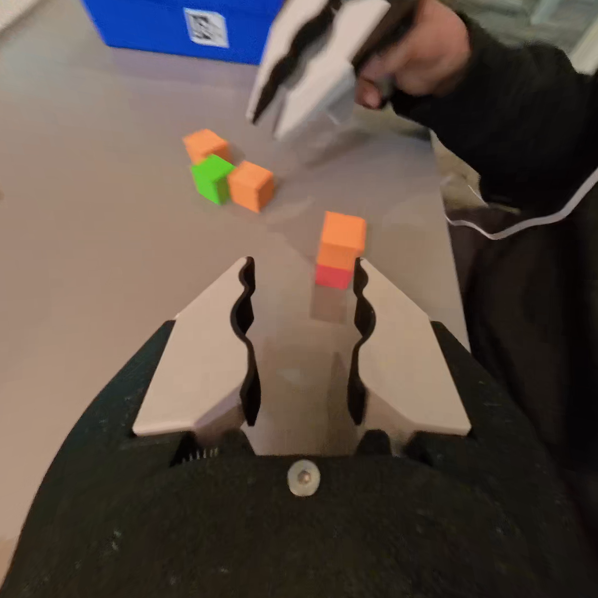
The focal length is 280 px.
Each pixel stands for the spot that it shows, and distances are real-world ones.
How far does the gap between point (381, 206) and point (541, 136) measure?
176 mm

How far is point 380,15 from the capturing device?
0.161 m

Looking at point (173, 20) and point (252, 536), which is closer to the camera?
point (252, 536)

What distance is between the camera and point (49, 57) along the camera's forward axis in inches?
12.78

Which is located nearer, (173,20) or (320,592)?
(320,592)

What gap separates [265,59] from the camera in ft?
0.619

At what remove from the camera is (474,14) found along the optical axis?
2.502 m

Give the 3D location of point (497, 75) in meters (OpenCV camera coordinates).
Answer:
(0.177, -0.199, 0.231)

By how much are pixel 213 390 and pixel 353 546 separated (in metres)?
0.044

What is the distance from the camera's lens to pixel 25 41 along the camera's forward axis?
0.337 meters

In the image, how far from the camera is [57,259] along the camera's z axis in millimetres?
205

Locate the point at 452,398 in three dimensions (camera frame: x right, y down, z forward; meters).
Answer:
(0.038, 0.024, 0.068)

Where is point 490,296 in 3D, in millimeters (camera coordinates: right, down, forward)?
(175, -3, 244)

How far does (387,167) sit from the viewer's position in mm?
280

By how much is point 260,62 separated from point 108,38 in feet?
0.604

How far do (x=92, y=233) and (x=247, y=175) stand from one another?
0.127 m

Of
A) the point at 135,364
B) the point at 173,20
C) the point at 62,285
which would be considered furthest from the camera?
the point at 173,20

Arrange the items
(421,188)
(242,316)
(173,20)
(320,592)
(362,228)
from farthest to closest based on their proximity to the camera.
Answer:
(173,20) → (421,188) → (362,228) → (242,316) → (320,592)

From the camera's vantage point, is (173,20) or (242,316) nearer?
(242,316)

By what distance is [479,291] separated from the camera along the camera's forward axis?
256 millimetres

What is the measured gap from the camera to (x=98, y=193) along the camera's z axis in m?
0.236

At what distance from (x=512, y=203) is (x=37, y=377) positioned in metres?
0.498

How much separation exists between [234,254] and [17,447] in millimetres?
161
